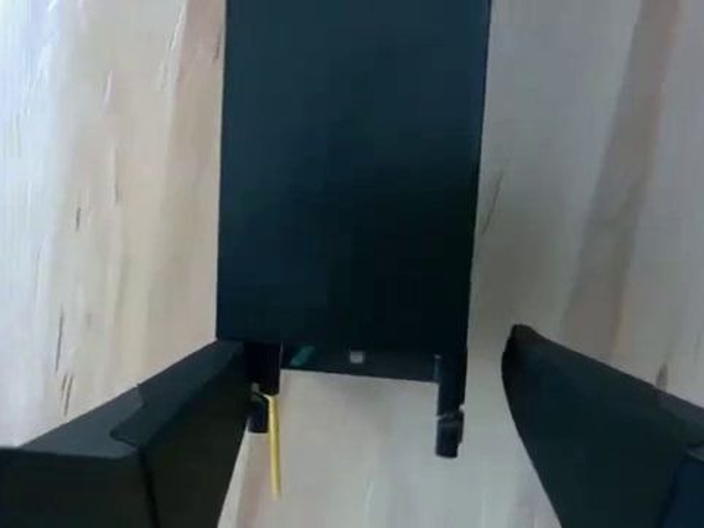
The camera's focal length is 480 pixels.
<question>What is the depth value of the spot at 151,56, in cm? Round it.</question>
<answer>15 centimetres or so.</answer>
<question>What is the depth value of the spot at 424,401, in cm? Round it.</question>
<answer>16 centimetres or so.</answer>
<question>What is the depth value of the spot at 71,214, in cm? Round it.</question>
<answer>16 centimetres or so.</answer>
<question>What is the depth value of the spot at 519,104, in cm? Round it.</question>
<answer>15 centimetres or so.</answer>
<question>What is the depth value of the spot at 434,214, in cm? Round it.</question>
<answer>9 centimetres or so.</answer>
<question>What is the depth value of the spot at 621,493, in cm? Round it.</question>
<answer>7 centimetres or so.</answer>
